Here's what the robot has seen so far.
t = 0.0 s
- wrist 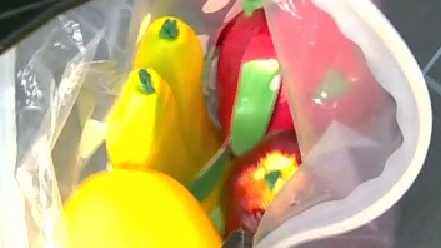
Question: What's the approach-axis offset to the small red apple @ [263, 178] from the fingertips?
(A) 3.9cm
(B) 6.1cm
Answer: (A)

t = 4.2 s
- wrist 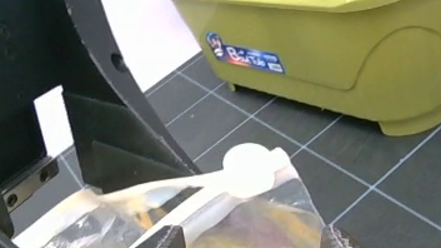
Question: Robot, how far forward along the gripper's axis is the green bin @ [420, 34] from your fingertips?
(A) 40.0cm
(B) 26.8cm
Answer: (B)

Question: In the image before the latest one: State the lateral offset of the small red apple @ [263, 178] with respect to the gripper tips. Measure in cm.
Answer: right by 0.5cm

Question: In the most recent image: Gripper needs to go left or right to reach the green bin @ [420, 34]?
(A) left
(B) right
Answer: (B)

